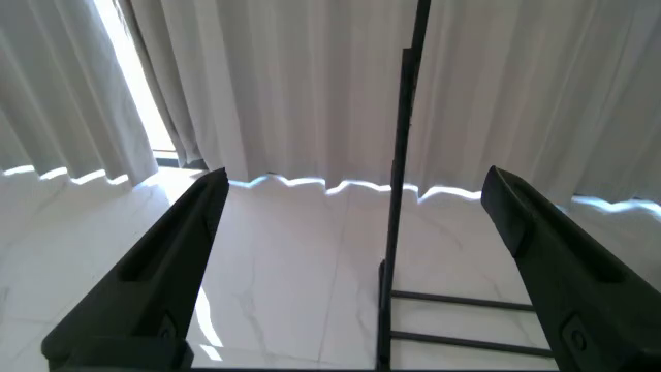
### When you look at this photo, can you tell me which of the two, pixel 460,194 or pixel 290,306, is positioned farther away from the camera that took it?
Pixel 460,194 sits farther back.

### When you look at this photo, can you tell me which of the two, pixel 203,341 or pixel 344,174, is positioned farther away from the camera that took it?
Pixel 344,174 sits farther back.

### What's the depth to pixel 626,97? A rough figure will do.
1.2 meters from the camera.

